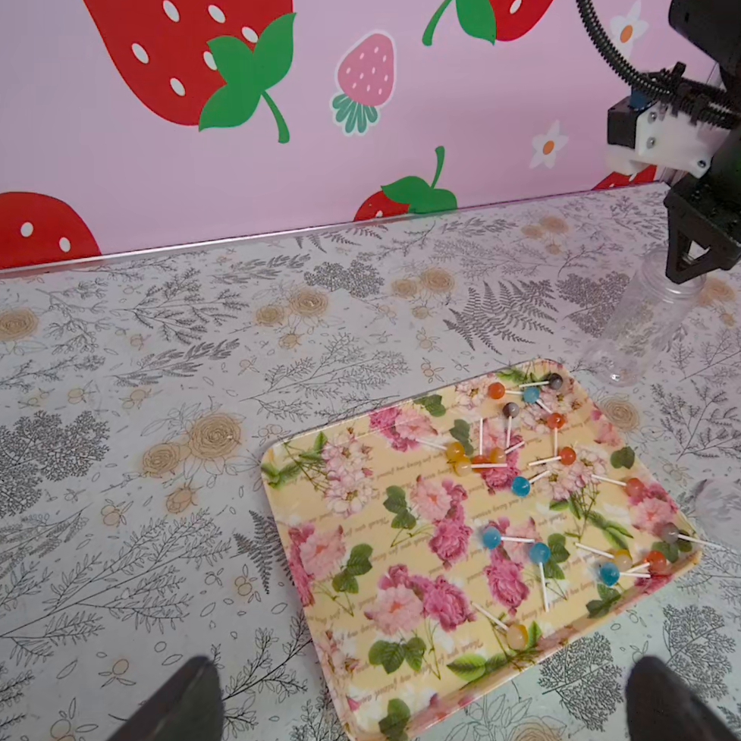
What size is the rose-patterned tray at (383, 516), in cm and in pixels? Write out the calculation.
Physical span ≈ 29.2 cm
Edges: (305, 613), (617, 429)
Span in pixels = sqrt((617 - 305)^2 + (613 - 429)^2) = 362 px
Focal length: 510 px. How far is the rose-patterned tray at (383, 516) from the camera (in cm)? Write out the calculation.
Depth = focal length * physical span / span in pixels = 510 * 29.2 / 362 = 41.1 cm
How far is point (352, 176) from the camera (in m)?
0.60
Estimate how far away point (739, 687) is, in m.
0.34
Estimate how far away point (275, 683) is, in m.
0.31
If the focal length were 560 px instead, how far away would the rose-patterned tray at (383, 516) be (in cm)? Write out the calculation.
Depth = focal length * physical span / span in pixels = 560 * 29.2 / 362 = 45.2 cm
